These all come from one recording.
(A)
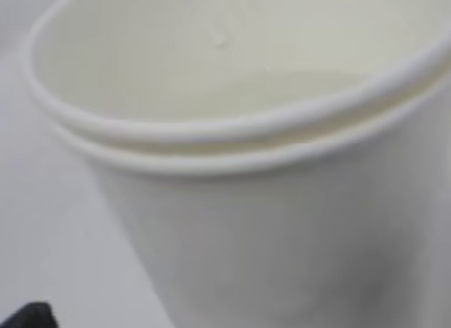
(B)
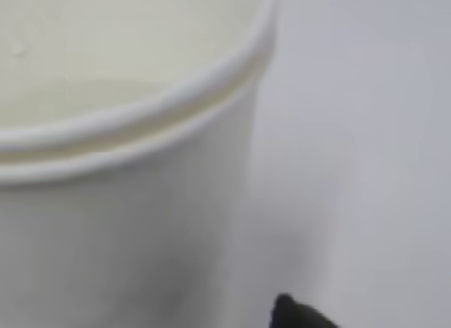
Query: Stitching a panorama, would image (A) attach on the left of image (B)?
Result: yes
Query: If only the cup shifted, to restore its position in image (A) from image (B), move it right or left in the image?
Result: right
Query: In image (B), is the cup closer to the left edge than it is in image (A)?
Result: yes
